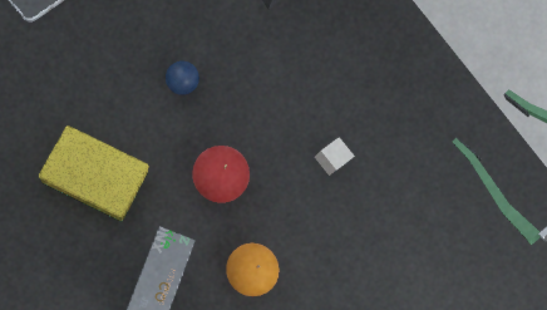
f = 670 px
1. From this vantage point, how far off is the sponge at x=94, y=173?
The depth is 767 millimetres.
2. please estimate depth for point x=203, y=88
Looks like 859 millimetres.
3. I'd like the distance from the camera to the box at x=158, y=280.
It's roughly 608 millimetres from the lens.
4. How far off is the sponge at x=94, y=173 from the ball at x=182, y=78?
Approximately 160 millimetres.
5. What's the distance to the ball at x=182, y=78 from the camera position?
About 813 millimetres.
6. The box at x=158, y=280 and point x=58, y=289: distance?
I get 210 millimetres.
